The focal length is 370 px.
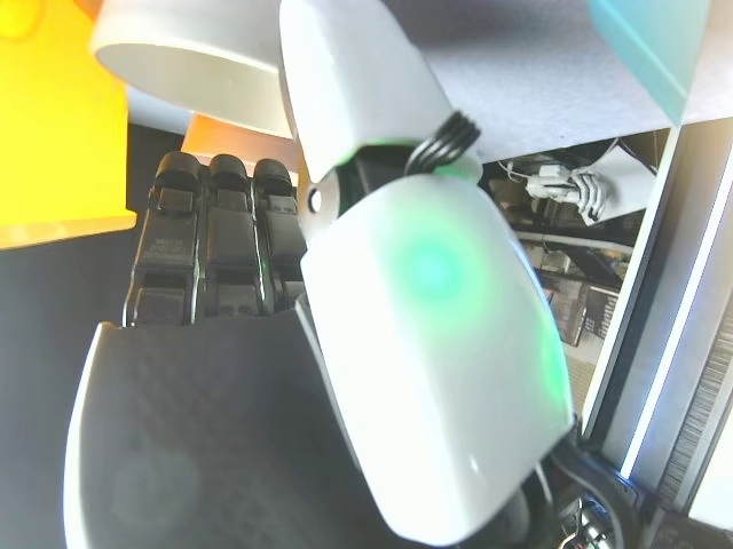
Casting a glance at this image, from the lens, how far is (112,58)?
144 millimetres

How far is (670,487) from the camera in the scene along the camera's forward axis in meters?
0.368

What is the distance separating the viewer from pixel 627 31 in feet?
0.410

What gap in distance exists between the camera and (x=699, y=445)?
1.158ft

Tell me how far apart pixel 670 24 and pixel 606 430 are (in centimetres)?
46.5

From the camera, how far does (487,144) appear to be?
1.199 ft

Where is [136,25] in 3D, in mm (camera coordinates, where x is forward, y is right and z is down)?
(109, -74, -86)

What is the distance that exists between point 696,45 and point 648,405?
415mm

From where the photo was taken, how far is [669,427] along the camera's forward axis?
1.246 feet

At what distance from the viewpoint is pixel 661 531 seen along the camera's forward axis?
35.0 cm

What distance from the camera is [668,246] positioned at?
410 millimetres

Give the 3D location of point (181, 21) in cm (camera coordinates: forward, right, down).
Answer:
(10.7, -5.8, -8.4)

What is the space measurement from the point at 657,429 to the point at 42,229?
0.561 meters

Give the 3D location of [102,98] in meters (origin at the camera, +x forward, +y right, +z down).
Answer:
(0.220, -0.169, -0.125)

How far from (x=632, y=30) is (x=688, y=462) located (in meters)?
0.429

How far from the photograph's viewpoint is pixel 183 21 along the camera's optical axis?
0.350ft

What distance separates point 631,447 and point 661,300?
0.578 ft

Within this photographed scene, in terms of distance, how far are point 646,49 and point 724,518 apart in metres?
0.443
